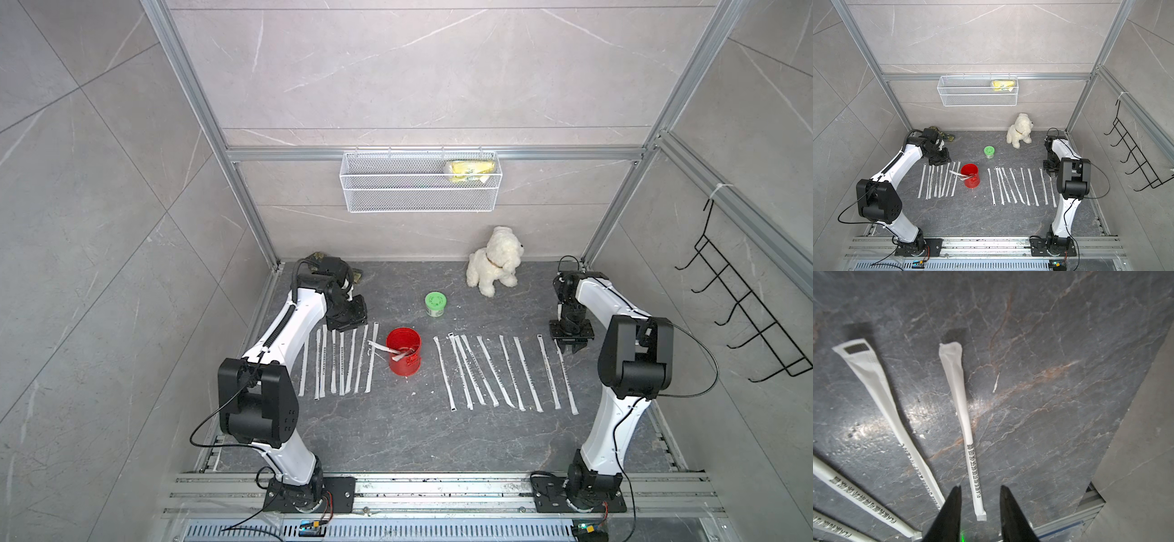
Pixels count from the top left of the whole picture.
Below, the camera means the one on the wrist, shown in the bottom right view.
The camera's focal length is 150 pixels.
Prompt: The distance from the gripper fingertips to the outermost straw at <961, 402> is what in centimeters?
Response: 5.9 centimeters

